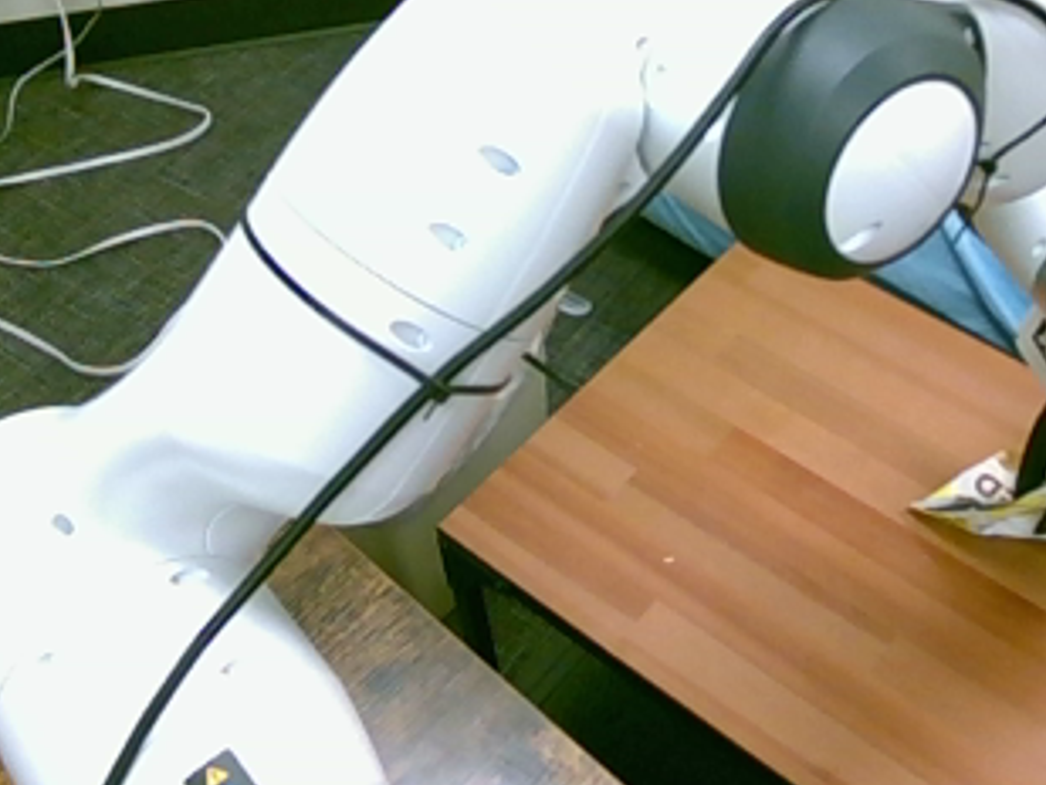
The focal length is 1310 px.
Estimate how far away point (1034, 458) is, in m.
1.009
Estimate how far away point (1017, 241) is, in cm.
80.7
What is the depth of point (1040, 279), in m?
0.794
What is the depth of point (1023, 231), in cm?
80.2
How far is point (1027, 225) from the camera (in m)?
0.800
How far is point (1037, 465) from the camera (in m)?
1.007
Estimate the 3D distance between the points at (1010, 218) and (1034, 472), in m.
0.283
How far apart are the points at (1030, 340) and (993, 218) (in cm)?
21.2
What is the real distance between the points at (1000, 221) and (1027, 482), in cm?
28.9
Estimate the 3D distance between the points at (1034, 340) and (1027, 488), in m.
0.122
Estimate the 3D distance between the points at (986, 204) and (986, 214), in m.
0.211
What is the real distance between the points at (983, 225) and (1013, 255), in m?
0.031
